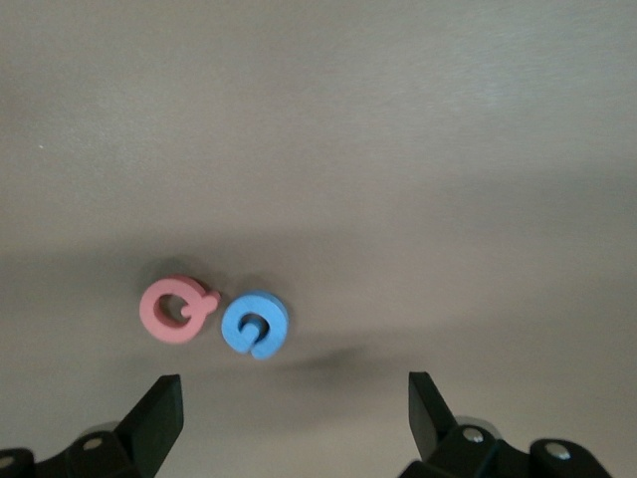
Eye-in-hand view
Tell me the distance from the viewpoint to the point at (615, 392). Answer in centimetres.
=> Its depth is about 19.7 cm.
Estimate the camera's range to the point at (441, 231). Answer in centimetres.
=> 18.5 cm or so.
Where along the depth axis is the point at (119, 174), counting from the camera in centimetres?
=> Its depth is about 18.3 cm.
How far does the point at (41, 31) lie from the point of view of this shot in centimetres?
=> That's 17.3 cm.
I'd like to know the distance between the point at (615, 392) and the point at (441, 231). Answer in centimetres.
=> Just about 12.6 cm.
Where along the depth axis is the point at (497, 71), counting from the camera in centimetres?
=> The depth is 17.2 cm.
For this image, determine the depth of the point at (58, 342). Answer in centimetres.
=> Maybe 19.9 cm.
